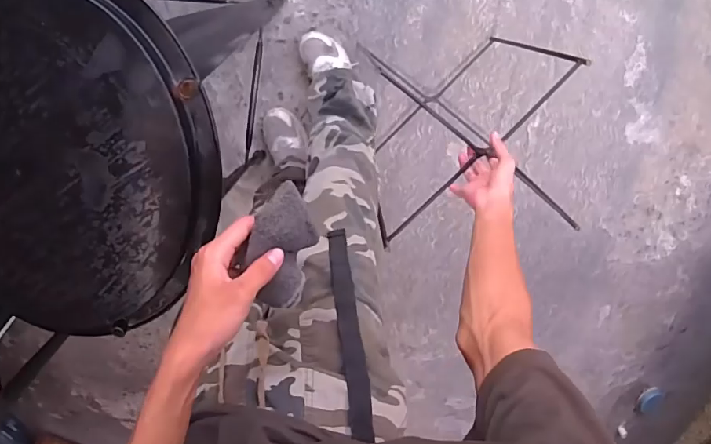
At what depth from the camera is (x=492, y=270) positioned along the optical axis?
497 mm

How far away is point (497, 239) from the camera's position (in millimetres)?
552

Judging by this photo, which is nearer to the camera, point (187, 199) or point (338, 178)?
point (187, 199)

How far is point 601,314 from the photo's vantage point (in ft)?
5.13

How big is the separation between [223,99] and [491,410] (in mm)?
1021

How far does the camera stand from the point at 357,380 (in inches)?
19.52

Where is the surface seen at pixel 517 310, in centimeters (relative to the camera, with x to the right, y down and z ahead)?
(15.2, 8.6, 43.3)

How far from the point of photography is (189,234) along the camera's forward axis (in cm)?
48.8

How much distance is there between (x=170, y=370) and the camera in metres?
0.35

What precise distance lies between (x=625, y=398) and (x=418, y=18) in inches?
70.10

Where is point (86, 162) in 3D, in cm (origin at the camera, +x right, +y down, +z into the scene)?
(-27.5, -5.5, 43.7)

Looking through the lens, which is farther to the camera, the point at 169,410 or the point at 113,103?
the point at 113,103

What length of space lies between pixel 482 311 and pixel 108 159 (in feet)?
1.28

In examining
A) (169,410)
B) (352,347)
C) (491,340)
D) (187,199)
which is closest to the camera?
(169,410)

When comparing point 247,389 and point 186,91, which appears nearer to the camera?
point 186,91

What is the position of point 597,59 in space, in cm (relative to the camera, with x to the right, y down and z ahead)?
(67.2, -43.7, 116.0)

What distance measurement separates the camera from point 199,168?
0.46m

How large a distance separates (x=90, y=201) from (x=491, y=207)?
1.581 ft

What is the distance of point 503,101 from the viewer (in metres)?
1.19

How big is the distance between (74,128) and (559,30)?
1.15m

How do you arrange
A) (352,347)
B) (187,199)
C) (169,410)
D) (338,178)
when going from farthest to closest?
(338,178) → (352,347) → (187,199) → (169,410)

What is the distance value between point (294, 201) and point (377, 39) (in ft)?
2.65

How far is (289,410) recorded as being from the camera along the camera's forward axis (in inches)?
18.45
